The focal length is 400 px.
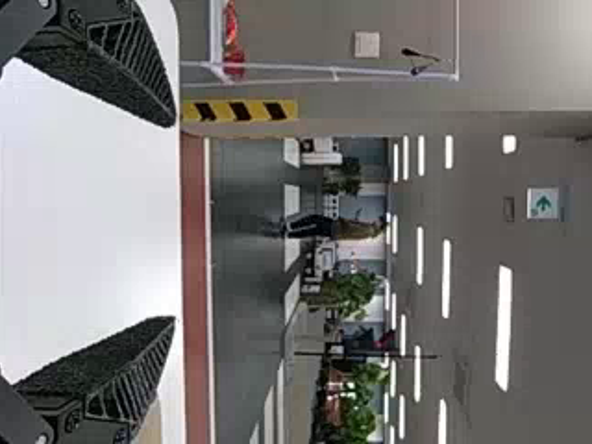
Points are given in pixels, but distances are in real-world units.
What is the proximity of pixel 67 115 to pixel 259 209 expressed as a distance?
4.626 m

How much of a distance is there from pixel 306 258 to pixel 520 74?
26.021ft

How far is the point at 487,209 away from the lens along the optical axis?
14.714ft

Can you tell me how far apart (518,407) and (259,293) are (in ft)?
9.963

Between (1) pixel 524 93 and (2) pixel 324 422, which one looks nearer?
(1) pixel 524 93

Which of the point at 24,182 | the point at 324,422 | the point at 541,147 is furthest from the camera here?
the point at 324,422

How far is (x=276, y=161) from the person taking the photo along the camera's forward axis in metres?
6.109

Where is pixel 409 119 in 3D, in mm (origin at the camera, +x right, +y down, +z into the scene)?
(630, -567, 2158)

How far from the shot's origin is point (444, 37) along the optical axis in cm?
195.1

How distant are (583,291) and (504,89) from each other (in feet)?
5.320

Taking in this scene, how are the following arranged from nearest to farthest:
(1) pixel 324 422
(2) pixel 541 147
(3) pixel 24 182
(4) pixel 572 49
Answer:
(3) pixel 24 182, (4) pixel 572 49, (2) pixel 541 147, (1) pixel 324 422

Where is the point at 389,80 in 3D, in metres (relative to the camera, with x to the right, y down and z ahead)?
(0.478, -0.721, 1.999)

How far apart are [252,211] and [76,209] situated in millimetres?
4274

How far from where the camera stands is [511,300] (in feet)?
12.386

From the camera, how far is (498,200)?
4140mm

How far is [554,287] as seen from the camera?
298.4 centimetres

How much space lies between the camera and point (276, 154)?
240.54 inches

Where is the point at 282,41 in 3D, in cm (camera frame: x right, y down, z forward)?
(-6.7, -93.4, 207.7)

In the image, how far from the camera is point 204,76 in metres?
2.090

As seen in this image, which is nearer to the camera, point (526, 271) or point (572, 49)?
point (572, 49)

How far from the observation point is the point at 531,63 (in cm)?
189.4

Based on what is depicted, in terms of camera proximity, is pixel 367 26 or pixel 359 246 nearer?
pixel 367 26

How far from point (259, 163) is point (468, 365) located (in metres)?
3.807
